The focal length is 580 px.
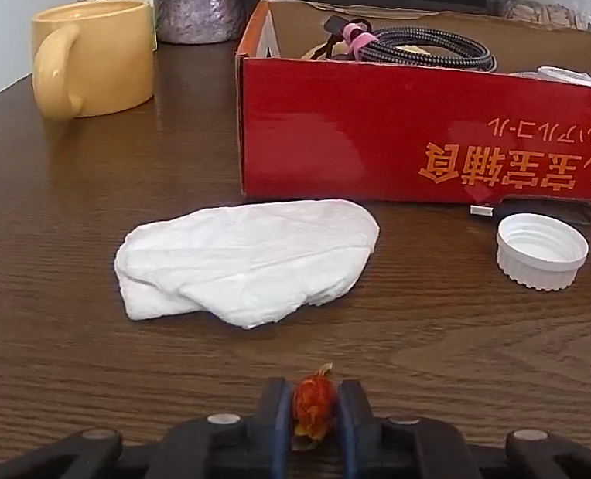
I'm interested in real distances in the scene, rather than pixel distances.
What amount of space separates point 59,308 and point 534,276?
0.193m

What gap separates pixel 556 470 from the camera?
0.077m

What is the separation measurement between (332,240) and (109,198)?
130 millimetres

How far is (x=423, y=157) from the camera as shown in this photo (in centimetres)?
27.1

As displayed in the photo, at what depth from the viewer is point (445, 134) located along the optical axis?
26.4 centimetres

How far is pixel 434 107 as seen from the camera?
0.843ft

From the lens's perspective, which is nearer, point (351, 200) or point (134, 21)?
point (351, 200)

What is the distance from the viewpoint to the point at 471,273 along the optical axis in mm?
238

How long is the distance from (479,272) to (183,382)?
13.2 centimetres

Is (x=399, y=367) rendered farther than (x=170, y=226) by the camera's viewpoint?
No

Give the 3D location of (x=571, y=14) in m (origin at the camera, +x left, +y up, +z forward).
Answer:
(-0.303, 0.252, 0.553)

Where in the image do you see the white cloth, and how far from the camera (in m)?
(249,264), 0.220 m

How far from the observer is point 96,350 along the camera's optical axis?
0.195 metres

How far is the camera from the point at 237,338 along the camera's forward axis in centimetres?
20.2

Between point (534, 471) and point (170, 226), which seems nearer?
point (534, 471)

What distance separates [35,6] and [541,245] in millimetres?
749

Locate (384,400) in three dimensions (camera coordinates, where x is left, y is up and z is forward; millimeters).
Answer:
(-28, -51, 177)

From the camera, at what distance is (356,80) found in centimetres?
25.0

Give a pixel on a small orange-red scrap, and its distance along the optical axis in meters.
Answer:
(315,409), 0.157 meters
